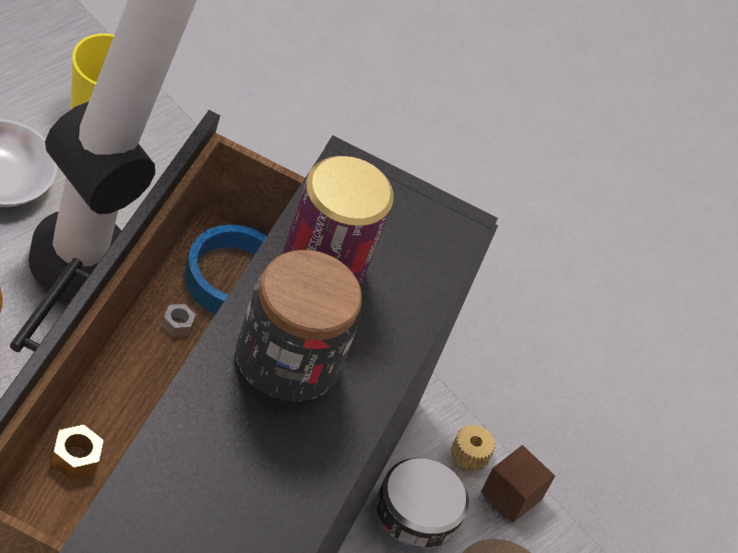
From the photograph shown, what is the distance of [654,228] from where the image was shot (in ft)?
11.15

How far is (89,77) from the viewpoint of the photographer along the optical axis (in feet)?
7.75

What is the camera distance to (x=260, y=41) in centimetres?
344.4

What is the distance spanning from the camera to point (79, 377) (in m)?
1.98

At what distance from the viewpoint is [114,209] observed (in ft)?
7.05

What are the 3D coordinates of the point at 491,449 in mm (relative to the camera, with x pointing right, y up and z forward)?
(120, -169, 2222)

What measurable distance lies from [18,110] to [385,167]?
50.8 centimetres

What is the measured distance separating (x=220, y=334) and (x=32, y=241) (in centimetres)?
41.1

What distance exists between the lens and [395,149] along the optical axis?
11.066 ft

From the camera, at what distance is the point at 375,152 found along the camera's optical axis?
3.36 metres

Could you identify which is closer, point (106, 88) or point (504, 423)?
point (106, 88)

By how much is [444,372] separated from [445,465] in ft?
3.14

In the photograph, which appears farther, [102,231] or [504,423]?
[504,423]

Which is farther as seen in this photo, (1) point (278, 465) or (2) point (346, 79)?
(2) point (346, 79)

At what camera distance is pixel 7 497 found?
1.91 m

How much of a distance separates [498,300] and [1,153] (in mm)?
1084

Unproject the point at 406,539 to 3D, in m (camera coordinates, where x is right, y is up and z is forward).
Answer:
(0.035, -0.249, 2.149)
